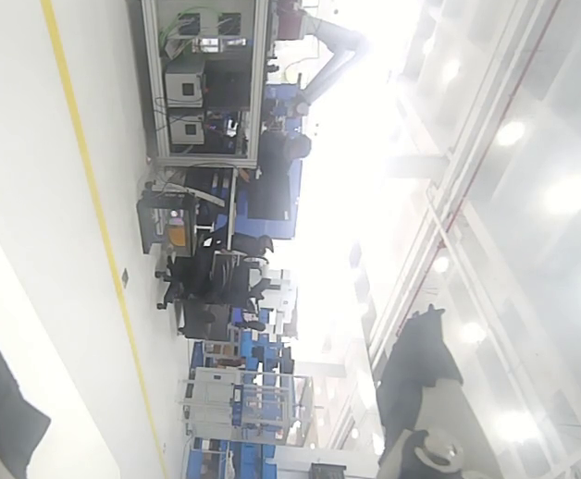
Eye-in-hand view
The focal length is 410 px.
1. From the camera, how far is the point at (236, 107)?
3.41 metres.
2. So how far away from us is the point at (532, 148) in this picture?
6.96 metres.
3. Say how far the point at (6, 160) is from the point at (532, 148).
7.05 metres.
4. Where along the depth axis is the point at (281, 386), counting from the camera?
6.32 metres.
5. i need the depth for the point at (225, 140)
3.52 metres.
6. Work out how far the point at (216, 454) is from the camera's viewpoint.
5.77 metres.
